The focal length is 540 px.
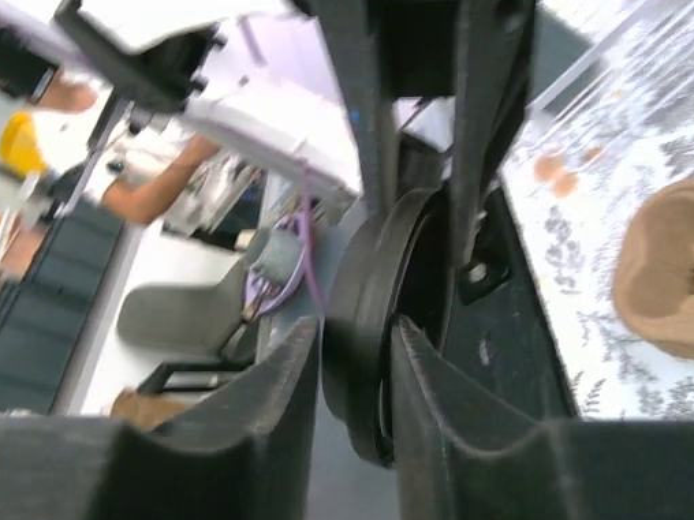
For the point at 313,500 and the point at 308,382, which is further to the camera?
the point at 313,500

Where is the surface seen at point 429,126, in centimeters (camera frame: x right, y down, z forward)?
(12.4, -20.0, 79.8)

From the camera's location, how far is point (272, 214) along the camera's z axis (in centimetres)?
120.4

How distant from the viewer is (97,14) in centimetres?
39.3

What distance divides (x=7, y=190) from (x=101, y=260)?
2.232 feet

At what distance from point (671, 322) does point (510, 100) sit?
19.0cm

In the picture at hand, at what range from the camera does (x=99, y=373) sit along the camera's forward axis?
7.620ft

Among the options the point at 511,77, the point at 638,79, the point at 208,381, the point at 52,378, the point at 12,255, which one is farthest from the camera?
the point at 12,255

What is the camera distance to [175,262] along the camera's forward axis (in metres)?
2.81

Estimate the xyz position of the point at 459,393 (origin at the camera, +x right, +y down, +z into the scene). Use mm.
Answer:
(19, 22, 90)

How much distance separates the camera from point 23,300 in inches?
89.00

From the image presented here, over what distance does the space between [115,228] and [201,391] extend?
5.457ft

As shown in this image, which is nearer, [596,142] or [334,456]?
[596,142]

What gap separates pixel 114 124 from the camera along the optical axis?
3.117 ft

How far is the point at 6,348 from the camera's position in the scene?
2131mm

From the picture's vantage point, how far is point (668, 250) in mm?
342

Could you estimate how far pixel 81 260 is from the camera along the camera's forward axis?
249.5cm

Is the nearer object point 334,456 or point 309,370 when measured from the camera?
point 309,370

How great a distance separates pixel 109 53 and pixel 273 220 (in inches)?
30.21

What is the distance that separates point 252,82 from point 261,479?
1.501 ft

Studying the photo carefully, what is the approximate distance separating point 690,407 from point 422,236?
287 millimetres

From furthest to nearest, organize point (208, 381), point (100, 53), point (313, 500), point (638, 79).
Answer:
1. point (208, 381)
2. point (313, 500)
3. point (638, 79)
4. point (100, 53)

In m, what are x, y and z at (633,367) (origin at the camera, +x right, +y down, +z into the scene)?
(0.212, 0.080, 0.390)
